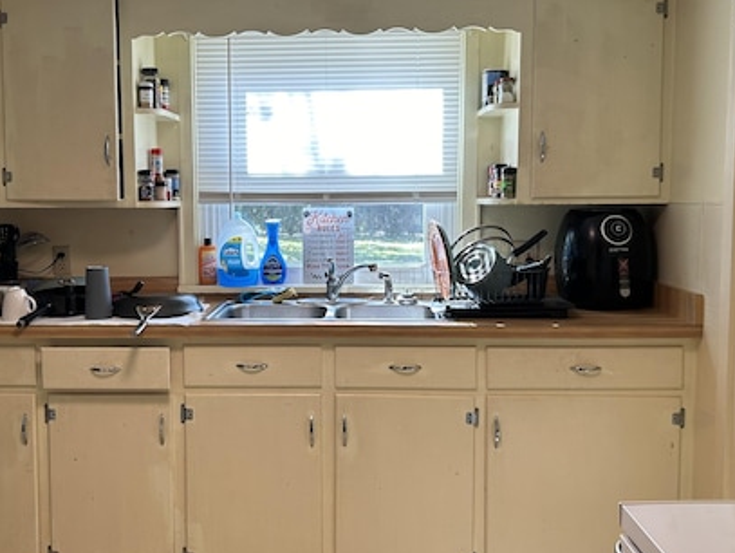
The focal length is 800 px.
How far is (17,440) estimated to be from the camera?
2.45 meters

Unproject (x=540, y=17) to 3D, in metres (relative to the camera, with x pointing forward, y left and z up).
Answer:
(2.68, -0.57, 0.86)

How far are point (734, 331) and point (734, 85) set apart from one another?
667 millimetres

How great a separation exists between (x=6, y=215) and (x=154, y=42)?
0.87 meters

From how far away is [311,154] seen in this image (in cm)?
308

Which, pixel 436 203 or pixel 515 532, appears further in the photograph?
pixel 436 203

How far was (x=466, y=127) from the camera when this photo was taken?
3030 millimetres

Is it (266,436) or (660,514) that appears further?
(266,436)

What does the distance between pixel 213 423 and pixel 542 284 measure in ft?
3.80

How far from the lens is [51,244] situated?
3.00 metres

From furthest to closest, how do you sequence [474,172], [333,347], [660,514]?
[474,172], [333,347], [660,514]

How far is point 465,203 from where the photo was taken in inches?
121

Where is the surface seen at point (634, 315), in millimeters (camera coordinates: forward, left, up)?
(2664, -860, -124)

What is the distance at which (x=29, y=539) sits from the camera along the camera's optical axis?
249 cm

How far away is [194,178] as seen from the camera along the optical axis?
3.04 metres

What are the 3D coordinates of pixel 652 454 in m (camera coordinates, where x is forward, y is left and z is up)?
(2.51, -0.86, -0.54)

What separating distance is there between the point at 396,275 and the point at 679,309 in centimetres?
102

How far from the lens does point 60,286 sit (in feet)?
8.61

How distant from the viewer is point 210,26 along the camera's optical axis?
8.76 ft

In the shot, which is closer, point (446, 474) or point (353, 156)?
point (446, 474)

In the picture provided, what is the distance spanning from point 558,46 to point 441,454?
1379mm

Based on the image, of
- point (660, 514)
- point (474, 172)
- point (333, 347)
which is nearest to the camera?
point (660, 514)

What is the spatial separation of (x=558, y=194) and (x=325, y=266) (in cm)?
90
